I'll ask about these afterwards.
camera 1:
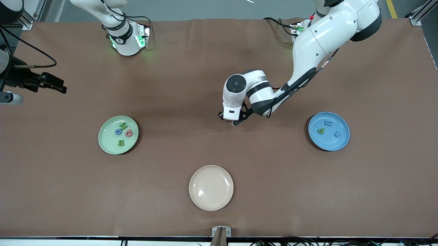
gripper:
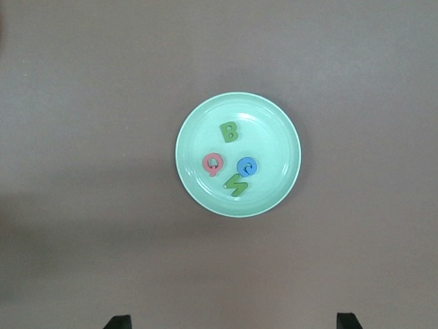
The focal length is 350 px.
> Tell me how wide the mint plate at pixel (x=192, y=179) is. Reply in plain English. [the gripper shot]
Side to side, the width of the mint plate at pixel (x=192, y=179) is about 7.9in.
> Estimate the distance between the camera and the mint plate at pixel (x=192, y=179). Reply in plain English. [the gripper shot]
The estimated depth of the mint plate at pixel (x=192, y=179) from the camera is 22.3in.
